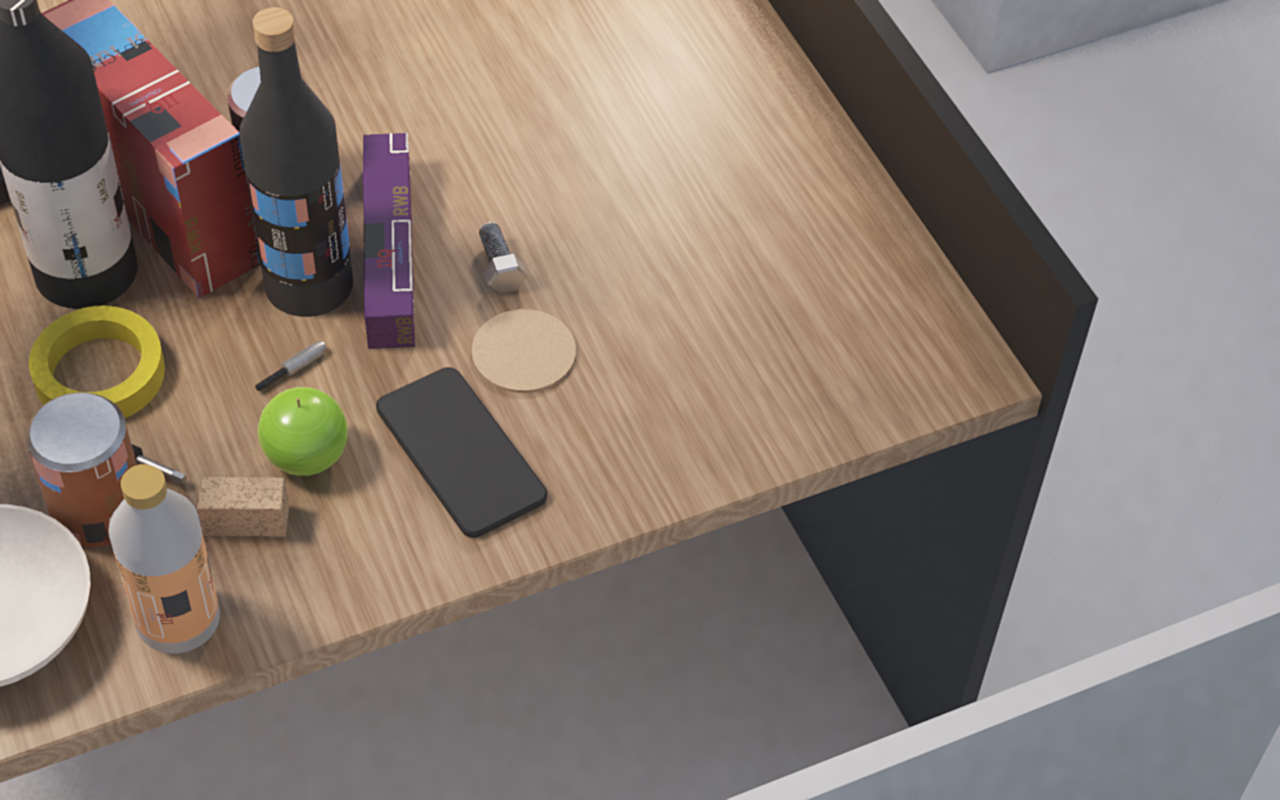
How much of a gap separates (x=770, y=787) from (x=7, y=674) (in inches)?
23.49

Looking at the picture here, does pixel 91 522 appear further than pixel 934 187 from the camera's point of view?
No

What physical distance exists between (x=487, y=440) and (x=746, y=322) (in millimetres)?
255

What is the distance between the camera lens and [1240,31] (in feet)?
10.091

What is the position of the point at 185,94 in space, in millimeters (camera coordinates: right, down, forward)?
(-372, -250, 1788)

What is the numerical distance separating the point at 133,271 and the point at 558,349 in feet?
1.221

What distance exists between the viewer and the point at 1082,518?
255.6 cm

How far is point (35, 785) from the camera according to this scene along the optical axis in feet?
7.561

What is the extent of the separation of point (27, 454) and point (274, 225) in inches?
10.65

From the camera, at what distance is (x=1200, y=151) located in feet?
9.609

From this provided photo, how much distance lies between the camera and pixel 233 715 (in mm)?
2363

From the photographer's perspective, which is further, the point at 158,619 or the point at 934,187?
the point at 934,187

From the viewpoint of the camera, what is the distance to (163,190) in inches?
70.36

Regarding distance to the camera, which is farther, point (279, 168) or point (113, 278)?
point (113, 278)

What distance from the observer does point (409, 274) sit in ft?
6.007

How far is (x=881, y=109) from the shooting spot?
1.949 m

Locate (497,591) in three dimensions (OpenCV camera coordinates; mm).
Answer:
(-111, 149, 1700)
